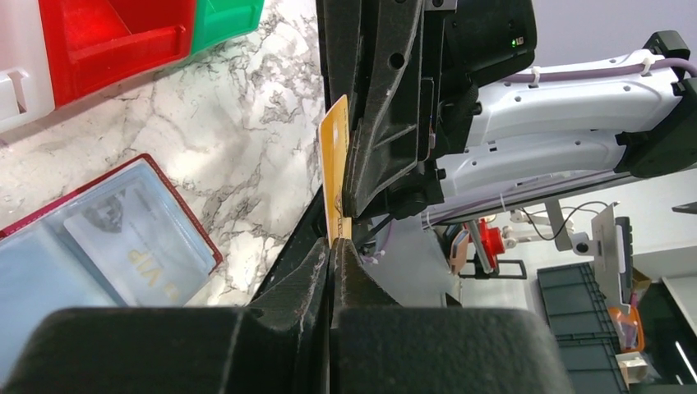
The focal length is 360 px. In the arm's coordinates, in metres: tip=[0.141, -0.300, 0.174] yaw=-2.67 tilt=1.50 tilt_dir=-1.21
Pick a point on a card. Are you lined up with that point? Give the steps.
Card: pixel (334, 213)
Where the gripper would land if it went straight down: (115, 305)
Gap right in the image ~ -0.008 m, ignoring height (the point only appears right of the landing spot because of the viewpoint)
Gap up in the image ~ 0.011 m
Image right, in the arm's axes = (cos(yaw), sin(yaw)) = (cos(-2.67), sin(-2.67)) = (-0.891, -0.454)
Image up, in the arm's axes = (-sin(yaw), cos(yaw)) = (0.454, -0.891)
Move = gap right * image right + gap up * image up = -0.008 * (-0.891, -0.454) + 0.011 * (0.454, -0.891) = (0.012, -0.006) m
Target = tip + move = (0.141, -0.300) + (0.012, -0.006) = (0.153, -0.306) m
Distance to move = sqrt(0.012**2 + (-0.006)**2) = 0.013 m
Lined up (within 0.02 m)? 0.013 < 0.02, so yes
